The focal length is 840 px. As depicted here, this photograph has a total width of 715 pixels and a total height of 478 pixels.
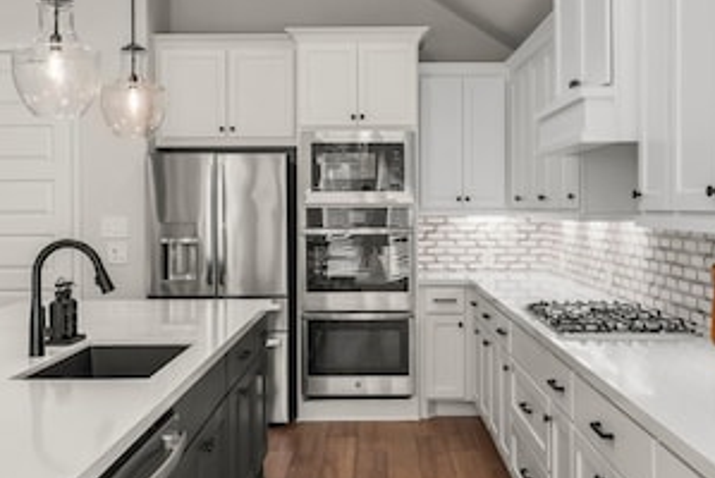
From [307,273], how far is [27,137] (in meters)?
1.95

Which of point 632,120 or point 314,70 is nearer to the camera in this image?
point 632,120

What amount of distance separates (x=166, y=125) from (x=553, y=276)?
108 inches

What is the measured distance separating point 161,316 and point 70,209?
2.04 meters

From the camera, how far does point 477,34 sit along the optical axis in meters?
6.07

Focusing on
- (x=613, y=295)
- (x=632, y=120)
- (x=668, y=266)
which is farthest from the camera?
(x=613, y=295)

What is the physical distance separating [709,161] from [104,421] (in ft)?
5.58

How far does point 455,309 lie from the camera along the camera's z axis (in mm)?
5512

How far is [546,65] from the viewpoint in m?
4.42

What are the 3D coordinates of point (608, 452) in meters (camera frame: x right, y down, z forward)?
(0.68, 0.58, 2.32)

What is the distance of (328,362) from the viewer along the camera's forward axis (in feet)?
17.6

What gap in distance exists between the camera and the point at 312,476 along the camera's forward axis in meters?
4.35

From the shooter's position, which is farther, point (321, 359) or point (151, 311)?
point (321, 359)

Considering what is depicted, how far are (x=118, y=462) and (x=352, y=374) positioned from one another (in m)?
3.64

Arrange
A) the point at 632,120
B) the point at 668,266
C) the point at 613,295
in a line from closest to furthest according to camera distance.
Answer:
the point at 632,120, the point at 668,266, the point at 613,295

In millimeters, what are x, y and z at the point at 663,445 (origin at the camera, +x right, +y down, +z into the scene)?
(674, 453, 1875)

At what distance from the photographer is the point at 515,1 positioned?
16.4 feet

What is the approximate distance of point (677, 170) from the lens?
8.36ft

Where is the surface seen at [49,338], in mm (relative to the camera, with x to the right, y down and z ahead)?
(-1027, 327, 2825)

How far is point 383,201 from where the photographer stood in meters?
5.29

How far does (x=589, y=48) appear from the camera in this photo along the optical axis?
3082mm

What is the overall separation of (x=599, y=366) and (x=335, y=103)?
3.20 m
